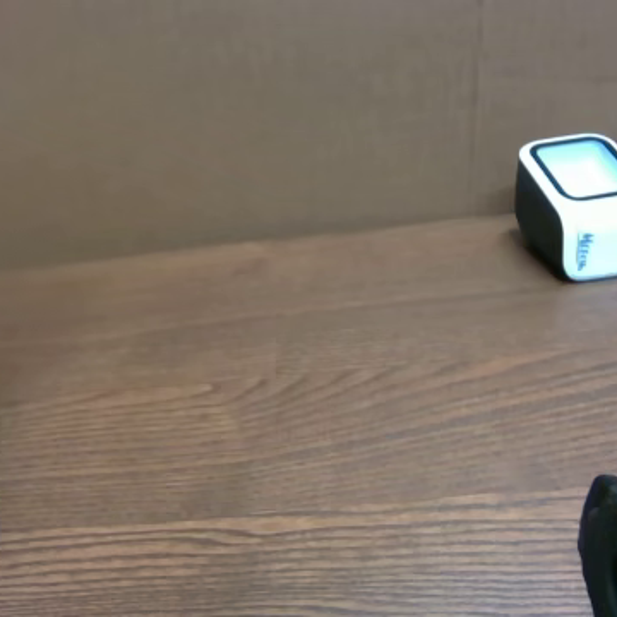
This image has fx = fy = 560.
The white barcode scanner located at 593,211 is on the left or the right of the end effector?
Confirmed: right.

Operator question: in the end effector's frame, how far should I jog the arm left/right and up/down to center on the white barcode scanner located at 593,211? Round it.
To line the gripper up with the white barcode scanner located at 593,211 in its own frame, it should move 0.25 meters right and 0.05 meters down.

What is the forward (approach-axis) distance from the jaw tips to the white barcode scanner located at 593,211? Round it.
The white barcode scanner located at 593,211 is 0.36 meters ahead.

